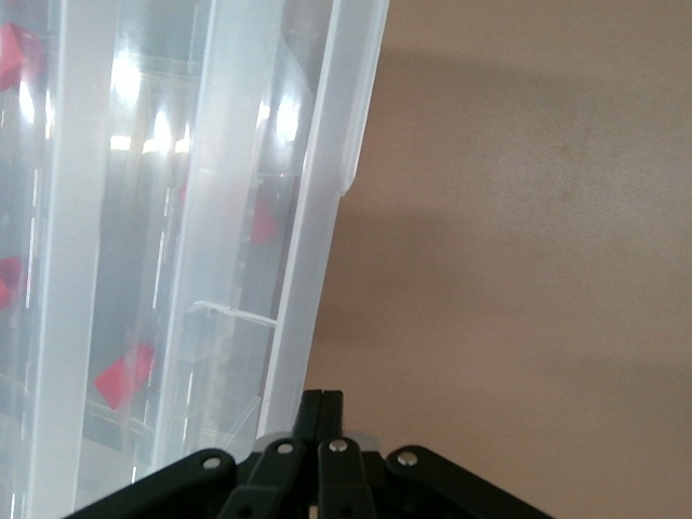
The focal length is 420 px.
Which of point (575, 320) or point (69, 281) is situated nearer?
point (69, 281)

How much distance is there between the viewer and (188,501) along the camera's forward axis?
0.328ft

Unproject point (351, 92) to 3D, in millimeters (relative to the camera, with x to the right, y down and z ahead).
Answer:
(1, -59, 145)

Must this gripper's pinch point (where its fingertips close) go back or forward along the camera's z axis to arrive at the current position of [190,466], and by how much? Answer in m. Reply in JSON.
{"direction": "back", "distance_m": 0.056}

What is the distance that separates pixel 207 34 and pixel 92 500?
0.754ft

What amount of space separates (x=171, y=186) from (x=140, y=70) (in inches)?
2.05

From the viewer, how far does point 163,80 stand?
0.185 meters

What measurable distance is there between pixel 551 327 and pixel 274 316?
0.703 feet

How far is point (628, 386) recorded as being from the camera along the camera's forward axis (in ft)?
0.976

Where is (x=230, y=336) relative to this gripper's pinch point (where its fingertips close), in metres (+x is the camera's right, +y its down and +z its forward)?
(-0.043, -0.025, 0.026)

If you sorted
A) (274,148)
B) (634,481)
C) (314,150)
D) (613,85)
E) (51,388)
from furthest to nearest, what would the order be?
(634,481) → (613,85) → (51,388) → (274,148) → (314,150)

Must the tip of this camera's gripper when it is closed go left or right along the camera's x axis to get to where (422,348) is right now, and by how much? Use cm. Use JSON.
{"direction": "right", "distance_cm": 6.8}

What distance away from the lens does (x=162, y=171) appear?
0.628 ft

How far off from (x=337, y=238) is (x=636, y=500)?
0.968 feet

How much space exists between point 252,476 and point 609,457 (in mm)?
310

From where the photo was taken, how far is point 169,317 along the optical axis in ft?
0.622

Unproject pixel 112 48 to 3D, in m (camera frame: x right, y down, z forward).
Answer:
(-0.102, -0.092, 0.180)

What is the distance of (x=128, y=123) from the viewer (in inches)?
7.35

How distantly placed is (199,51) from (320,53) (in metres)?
0.057

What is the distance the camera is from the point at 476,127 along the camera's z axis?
0.296m

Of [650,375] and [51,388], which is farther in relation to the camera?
[650,375]

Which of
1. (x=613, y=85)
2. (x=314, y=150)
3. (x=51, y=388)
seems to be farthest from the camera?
(x=613, y=85)

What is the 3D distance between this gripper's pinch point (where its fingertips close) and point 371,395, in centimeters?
18.3

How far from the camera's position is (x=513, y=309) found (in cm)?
30.7

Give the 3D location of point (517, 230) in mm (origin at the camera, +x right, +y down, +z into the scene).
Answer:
(121, -22, 300)

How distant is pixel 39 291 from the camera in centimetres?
19.1

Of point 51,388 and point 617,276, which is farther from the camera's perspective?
point 617,276
